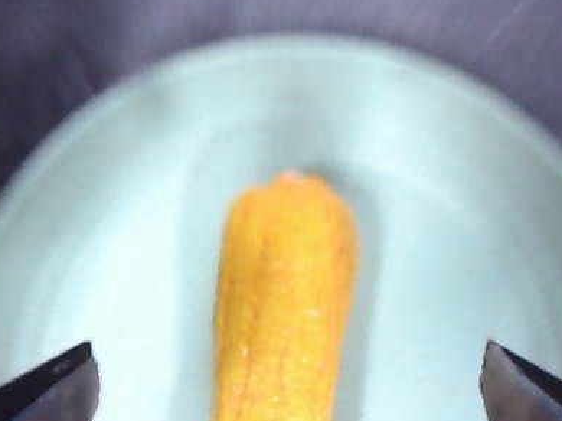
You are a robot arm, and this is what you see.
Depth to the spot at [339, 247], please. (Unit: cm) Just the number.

17.5

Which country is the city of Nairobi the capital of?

Kenya

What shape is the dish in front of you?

Round

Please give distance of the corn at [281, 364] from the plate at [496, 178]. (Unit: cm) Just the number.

8.9

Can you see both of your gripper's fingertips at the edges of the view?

Yes, one on each side

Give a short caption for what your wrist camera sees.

Corn cob on a pale green plate

